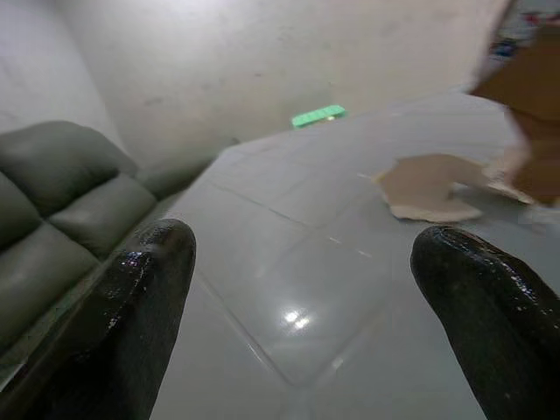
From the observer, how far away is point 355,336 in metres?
0.20

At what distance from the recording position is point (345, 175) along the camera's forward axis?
438 millimetres

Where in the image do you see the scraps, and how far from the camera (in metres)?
(429,185), 0.318 metres

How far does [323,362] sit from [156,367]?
0.437 ft

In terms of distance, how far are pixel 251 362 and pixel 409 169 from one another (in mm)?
228

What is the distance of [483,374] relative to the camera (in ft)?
0.24

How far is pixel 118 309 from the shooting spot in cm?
6.2

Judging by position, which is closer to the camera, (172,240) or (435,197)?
(172,240)

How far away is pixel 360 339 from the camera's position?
0.19 m

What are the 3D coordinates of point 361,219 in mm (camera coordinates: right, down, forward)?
(73, 8, 318)

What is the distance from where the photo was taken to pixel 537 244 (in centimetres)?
21.8

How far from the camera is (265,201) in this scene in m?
0.45

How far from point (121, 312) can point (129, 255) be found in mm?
17

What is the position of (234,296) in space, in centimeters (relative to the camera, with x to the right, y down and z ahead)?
(-3.6, 6.5, 27.2)

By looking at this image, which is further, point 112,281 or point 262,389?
point 262,389

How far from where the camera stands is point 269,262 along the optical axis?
0.30 m

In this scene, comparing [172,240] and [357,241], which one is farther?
[357,241]

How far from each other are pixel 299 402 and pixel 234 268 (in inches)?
6.15
